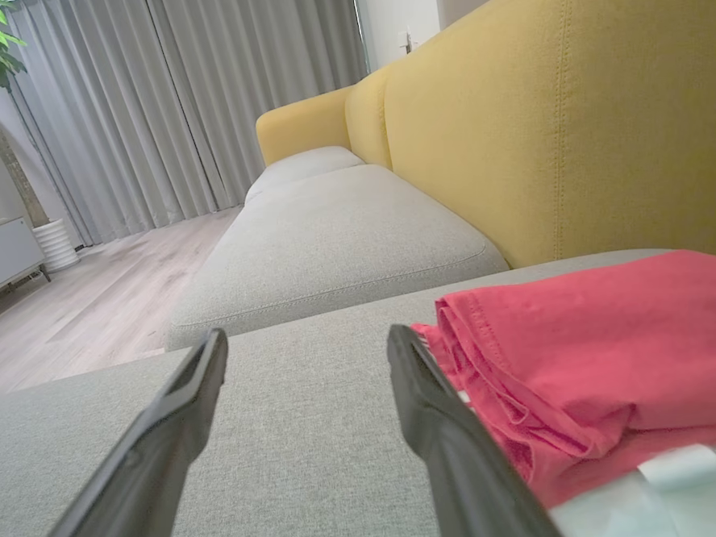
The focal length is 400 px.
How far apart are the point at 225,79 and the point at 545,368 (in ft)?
11.870

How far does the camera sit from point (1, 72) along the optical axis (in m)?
2.432

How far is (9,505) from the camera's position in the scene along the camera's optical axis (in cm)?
22.5

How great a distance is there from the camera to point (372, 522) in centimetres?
18.7

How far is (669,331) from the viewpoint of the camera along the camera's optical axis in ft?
0.655

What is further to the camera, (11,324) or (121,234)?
(121,234)

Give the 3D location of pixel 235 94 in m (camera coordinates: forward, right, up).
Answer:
(3.287, -1.003, 1.422)

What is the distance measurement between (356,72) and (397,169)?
230.0cm

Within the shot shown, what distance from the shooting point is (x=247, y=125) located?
337.7 cm

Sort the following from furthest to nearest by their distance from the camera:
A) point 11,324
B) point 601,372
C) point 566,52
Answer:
point 11,324 > point 566,52 > point 601,372

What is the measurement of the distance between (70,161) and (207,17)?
1668mm

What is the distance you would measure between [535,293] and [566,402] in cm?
6.4

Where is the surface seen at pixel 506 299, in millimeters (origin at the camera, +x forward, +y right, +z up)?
(225, 79, -17)

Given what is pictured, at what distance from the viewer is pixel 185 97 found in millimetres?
3235

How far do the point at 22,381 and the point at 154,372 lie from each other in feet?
4.329

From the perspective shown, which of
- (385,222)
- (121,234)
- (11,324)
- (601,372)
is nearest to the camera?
(601,372)

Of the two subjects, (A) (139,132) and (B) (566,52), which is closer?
(B) (566,52)

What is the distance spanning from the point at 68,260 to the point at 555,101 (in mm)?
3384

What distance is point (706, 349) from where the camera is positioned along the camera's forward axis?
191mm

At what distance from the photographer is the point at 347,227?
0.741 m

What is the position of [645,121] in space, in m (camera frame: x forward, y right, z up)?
(0.504, 0.323, 0.165)

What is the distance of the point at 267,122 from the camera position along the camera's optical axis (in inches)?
106.49
